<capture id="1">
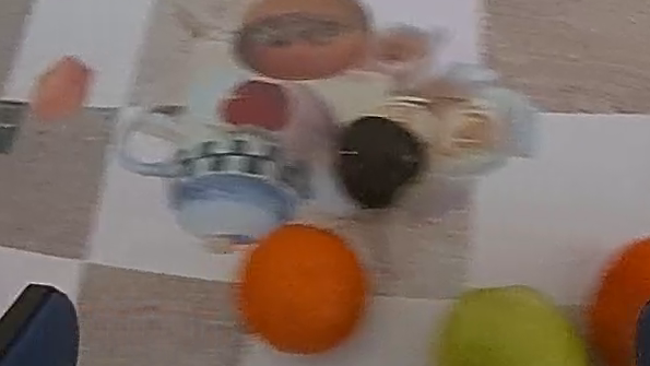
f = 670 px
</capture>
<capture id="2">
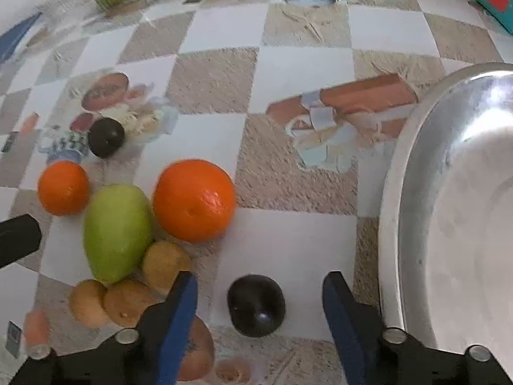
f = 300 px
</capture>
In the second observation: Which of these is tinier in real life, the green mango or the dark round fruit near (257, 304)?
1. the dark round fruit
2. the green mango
1

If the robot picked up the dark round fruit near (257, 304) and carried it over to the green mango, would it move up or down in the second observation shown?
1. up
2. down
1

